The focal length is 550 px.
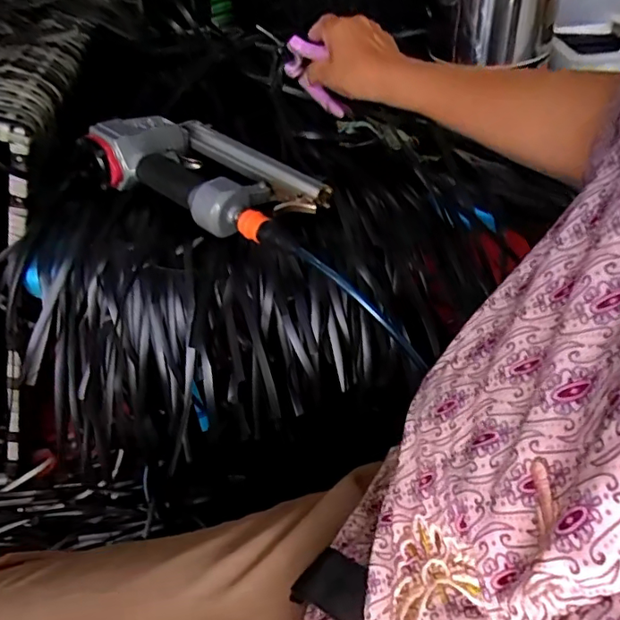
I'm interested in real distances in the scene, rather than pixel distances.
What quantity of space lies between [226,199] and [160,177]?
93 millimetres

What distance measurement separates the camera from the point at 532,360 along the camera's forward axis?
21.8 centimetres

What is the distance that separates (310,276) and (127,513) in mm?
537

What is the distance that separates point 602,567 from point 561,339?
3.18 inches

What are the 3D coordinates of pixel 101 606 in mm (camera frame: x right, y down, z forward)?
(-136, 193, 350)

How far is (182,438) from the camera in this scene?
55.7cm

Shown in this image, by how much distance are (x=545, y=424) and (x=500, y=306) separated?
84mm

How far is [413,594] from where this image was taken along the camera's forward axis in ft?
0.730

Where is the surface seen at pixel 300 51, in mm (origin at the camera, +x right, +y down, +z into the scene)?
(-12, -296, 630)

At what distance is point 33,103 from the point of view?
1.868ft

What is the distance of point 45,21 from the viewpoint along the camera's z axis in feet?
2.495

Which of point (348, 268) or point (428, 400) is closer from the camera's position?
point (428, 400)

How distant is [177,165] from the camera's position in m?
0.592

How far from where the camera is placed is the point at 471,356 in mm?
257

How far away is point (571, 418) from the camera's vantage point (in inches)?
7.31

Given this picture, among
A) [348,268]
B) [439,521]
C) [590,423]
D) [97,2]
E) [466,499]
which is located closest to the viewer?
[590,423]

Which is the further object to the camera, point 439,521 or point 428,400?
point 428,400

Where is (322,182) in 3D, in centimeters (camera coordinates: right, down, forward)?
(1.3, -13.4, 58.0)

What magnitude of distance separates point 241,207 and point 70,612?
0.363 metres

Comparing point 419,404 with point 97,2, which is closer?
point 419,404

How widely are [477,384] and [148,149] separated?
1.558 ft

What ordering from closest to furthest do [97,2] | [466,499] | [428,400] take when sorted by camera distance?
[466,499]
[428,400]
[97,2]

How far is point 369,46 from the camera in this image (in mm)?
546
